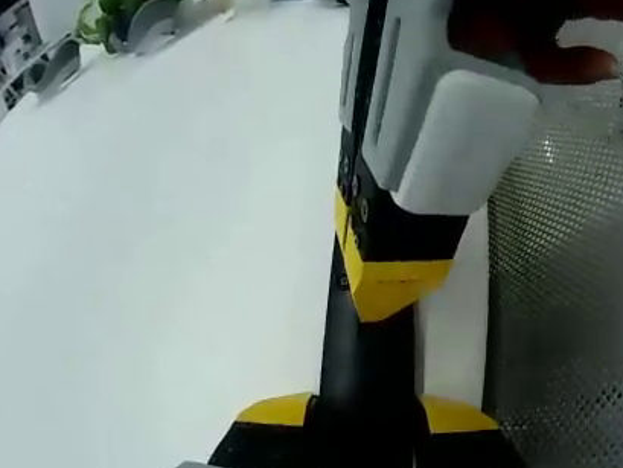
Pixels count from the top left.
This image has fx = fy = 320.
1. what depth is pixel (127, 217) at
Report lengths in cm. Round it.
20 cm
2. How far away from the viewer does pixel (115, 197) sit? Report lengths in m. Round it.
0.22 m
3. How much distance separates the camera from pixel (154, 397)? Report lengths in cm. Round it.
13 cm
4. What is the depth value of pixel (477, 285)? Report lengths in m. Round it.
0.14 m
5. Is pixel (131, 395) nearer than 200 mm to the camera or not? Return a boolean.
True
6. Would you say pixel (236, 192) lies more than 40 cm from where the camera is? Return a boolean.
False
